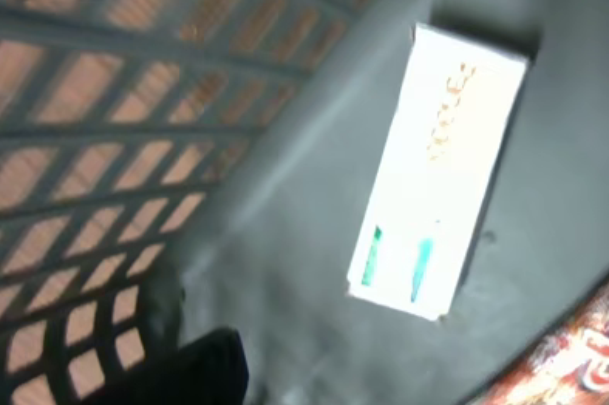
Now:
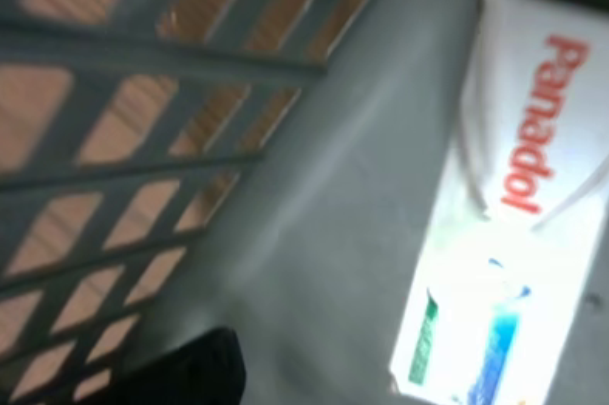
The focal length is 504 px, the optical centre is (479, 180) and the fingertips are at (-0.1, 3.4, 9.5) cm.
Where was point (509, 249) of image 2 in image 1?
[429, 191]
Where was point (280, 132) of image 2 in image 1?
[279, 115]
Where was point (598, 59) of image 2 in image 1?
[485, 73]
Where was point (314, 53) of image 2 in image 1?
[306, 63]
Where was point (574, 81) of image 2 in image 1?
[469, 86]
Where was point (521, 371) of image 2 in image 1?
[435, 275]
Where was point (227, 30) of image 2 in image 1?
[260, 48]
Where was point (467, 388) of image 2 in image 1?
[400, 288]
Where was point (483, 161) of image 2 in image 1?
[413, 134]
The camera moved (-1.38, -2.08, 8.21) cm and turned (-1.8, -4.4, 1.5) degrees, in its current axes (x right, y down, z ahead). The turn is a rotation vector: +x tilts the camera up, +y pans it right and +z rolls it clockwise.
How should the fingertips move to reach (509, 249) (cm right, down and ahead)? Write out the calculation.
Same point in image 1: (429, 191)
Lens distortion: small
With the camera's turn undone = (429, 191) rotated by (1.8, 4.4, -1.5) degrees = (468, 176)
Shift in y = 176 - 249 = -73 px
Pixels from centre = 176 - 180 = -4 px
Depth = (focal length * move down - pixels from centre * move ahead) / shift = (504 * (-2.08) - (-4) * 8.21) / (-73) = (-1048.32 - (-32.84)) / (-73) = -1015.48 / (-73) = 13.9 cm
Right of the camera = (x - centre x) * depth / focal length = (509 - 479) * 13.9 / 504 = 0.8 cm
Down from the camera = (y - centre y) * depth / focal length = (249 - 180) * 13.9 / 504 = 1.9 cm
From the fingertips = (right, down, depth) - fingertips = (0.8, 1.9, 13.9) - (-0.1, 3.4, 9.5) = (0.9, -1.5, 4.4) cm
Between the fingers? no
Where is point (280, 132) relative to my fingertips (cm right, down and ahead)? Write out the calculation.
Same point in image 1: (279, 115)
Lens distortion: small
With the camera's turn undone = (279, 115) rotated by (1.8, 4.4, -1.5) degrees = (320, 105)
Shift in x = 320 - 280 = 40 px
Pixels from centre = 320 - 479 = -159 px
Depth = (focal length * move right - pixels from centre * move ahead) / shift = (504 * (-1.38) - (-159) * 8.21) / 40 = (-695.52 - (-1305.39)) / 40 = 609.87 / 40 = 15.2 cm
Right of the camera = (x - centre x) * depth / focal length = (280 - 479) * 15.2 / 504 = -6.0 cm
Down from the camera = (y - centre y) * depth / focal length = (132 - 180) * 15.2 / 504 = -1.4 cm
From the fingertips = (right, down, depth) - fingertips = (-6.0, -1.4, 15.2) - (-0.1, 3.4, 9.5) = (-5.9, -4.8, 5.7) cm
Between the fingers? no
